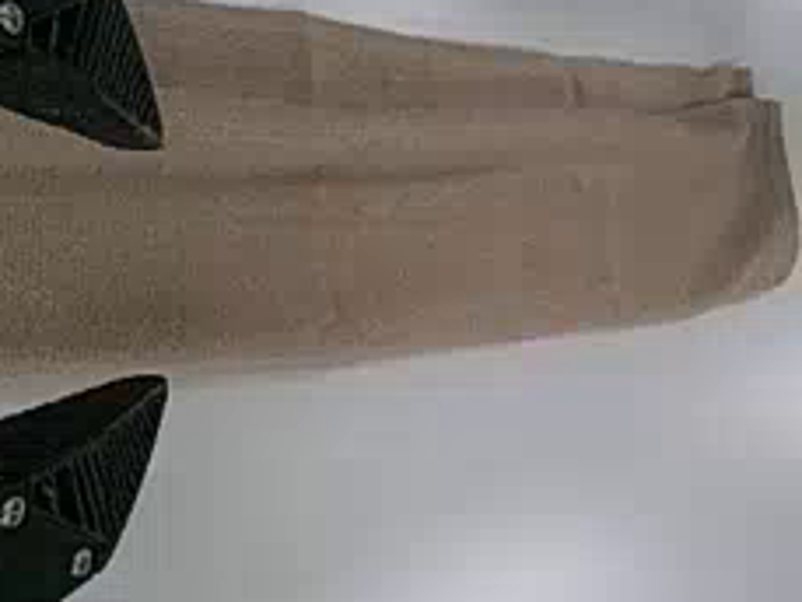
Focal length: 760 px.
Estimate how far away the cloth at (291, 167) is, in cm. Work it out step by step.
Physical size ~ 16.7 cm
Endpoints: (281, 12), (305, 361)
Size in the image = sqrt((305 - 281)**2 + (361 - 12)**2) = 350 px
Distance = focal length * physical size / size in the image = 760 * 16.7 / 350 = 36.3 cm
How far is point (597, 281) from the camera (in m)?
0.47
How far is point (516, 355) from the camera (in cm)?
45.3
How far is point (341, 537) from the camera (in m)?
0.38
